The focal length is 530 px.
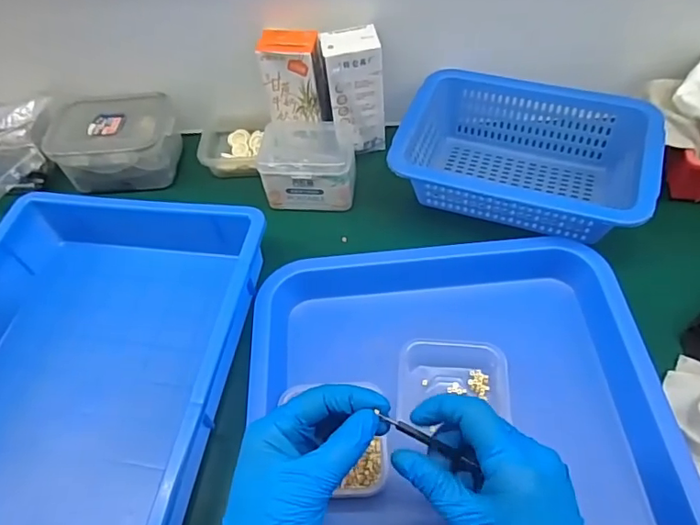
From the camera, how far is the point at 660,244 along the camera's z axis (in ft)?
1.63

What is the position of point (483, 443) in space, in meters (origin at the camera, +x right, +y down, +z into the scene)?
(0.068, 0.093, 0.270)

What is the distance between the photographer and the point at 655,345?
43.4 centimetres

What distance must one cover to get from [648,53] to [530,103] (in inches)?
5.33

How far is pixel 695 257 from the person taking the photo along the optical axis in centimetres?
47.2

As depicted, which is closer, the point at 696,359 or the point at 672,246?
the point at 696,359

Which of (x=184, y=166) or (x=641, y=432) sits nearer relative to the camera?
(x=641, y=432)

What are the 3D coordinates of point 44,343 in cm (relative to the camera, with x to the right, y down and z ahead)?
(-27.6, 7.3, 47.7)

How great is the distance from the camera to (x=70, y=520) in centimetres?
38.5

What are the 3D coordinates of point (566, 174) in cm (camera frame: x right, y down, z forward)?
(22.4, -9.0, 54.4)

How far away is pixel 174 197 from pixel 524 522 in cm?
48.2

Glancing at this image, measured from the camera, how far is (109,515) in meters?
0.39

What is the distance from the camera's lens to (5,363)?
0.46 metres

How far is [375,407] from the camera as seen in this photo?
30.0 centimetres

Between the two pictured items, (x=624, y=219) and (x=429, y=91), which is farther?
(x=429, y=91)

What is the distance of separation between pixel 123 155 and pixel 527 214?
0.40m

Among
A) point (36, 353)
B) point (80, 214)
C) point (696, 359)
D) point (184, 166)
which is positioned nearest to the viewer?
point (696, 359)

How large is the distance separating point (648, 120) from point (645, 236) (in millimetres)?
110

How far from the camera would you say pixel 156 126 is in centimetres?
55.4

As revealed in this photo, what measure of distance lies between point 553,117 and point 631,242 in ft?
0.49

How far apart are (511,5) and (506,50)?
0.05m

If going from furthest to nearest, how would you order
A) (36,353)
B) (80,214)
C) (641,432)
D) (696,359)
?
(80,214)
(36,353)
(696,359)
(641,432)

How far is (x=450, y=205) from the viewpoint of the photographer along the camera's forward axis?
511mm
